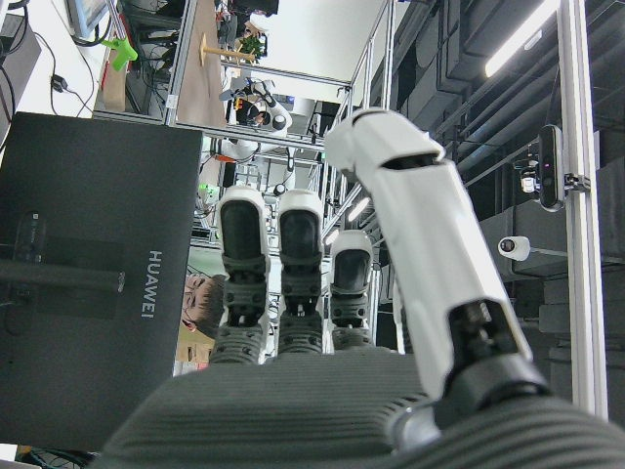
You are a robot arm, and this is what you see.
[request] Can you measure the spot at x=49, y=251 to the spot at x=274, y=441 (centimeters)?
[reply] The spot at x=49, y=251 and the spot at x=274, y=441 are 71.3 cm apart.
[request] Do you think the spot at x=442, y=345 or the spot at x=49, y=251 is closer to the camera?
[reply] For the spot at x=442, y=345 versus the spot at x=49, y=251, closer to the camera is the spot at x=442, y=345.
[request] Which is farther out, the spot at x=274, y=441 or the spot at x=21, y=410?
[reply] Of the spot at x=274, y=441 and the spot at x=21, y=410, the more remote from the camera is the spot at x=21, y=410.
